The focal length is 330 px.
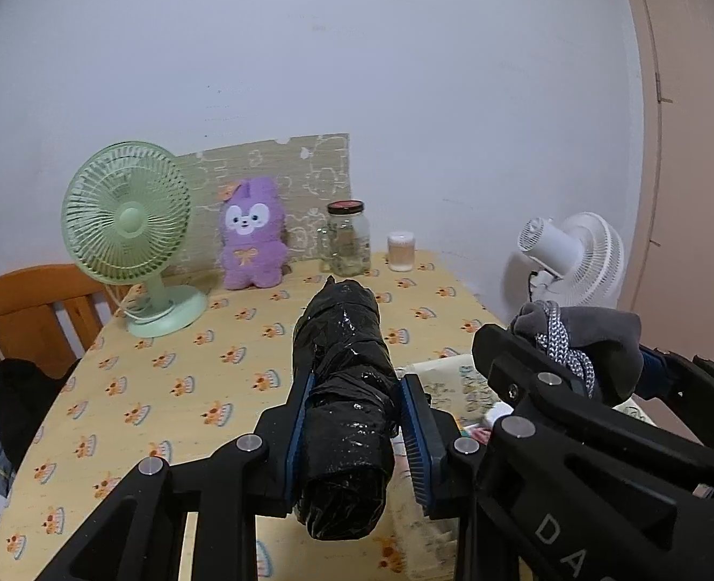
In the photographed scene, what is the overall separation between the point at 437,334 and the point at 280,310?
0.262 metres

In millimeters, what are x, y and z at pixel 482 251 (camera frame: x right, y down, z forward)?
(335, -105, 840)

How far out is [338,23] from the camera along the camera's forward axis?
1.756ft

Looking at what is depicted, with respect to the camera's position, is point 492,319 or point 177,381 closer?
point 177,381

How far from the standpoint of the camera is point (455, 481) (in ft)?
0.203

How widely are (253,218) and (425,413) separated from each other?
589 millimetres

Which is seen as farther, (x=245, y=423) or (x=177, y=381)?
(x=177, y=381)

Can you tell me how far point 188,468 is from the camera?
2.56 inches

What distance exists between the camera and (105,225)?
0.360 meters

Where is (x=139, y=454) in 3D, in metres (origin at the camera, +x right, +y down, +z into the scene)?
(-0.240, 0.180, 0.274)

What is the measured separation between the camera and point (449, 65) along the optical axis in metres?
0.616

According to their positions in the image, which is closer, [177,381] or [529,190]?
[177,381]

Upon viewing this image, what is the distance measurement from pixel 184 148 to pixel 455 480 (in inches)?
29.00

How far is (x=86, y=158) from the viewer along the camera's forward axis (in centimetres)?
52.1

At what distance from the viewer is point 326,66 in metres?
0.577

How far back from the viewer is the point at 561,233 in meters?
0.665

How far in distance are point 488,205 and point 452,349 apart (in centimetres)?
51.0

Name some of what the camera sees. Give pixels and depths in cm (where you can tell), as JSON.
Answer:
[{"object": "wooden chair", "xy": [23, 307]}, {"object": "small pale cup", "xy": [400, 252], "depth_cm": 65.6}, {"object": "glass jar", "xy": [348, 238]}, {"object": "yellow patterned tablecloth", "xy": [222, 377], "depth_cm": 40.0}, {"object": "green desk fan", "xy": [128, 226], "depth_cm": 37.2}, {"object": "printed board", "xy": [297, 162], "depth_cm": 65.8}]
